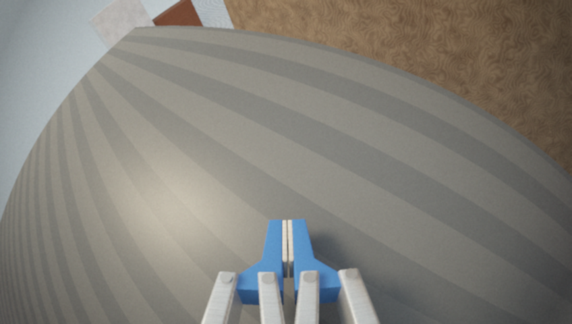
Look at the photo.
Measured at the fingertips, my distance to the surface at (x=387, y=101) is 11 centimeters.
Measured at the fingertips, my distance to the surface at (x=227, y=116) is 10 centimeters.
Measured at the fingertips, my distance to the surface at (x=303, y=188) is 3 centimeters.
